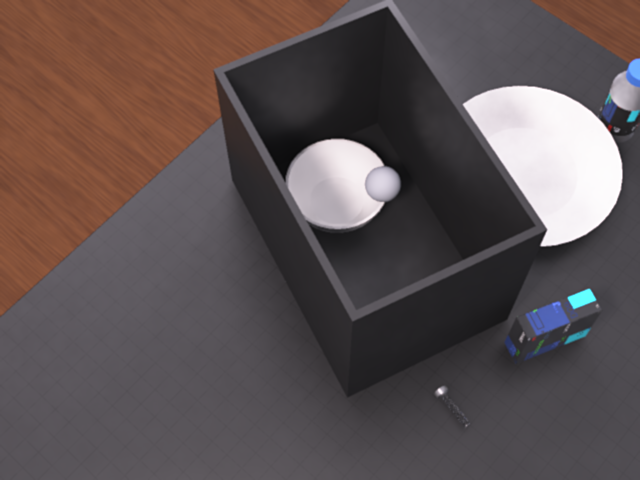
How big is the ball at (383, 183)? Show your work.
Real size ≈ 3.8 cm
Endpoints: (383, 166), (383, 201)
Size in pixels = 201 - 166 = 35 px
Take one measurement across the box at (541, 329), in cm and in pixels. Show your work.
Real size ≈ 10.7 cm
Endpoints: (506, 344), (599, 307)
Size in pixels = √((599 - 506)² + (344 - 307)²) = 100 px
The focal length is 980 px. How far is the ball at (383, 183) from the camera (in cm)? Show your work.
Distance from the camera = focal length × real size / size in pixels = 980 × 3.8 / 35 = 106.4 cm
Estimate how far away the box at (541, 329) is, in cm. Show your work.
Distance from the camera = focal length × real size / size in pixels = 980 × 10.7 / 100 = 104.9 cm
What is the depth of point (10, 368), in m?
1.063
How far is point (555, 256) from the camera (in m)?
1.120
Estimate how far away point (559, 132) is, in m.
1.187
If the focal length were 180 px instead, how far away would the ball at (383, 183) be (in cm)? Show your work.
Distance from the camera = focal length × real size / size in pixels = 180 × 3.8 / 35 = 19.5 cm
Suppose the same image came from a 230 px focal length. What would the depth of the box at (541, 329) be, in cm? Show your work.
Distance from the camera = focal length × real size / size in pixels = 230 × 10.7 / 100 = 24.6 cm
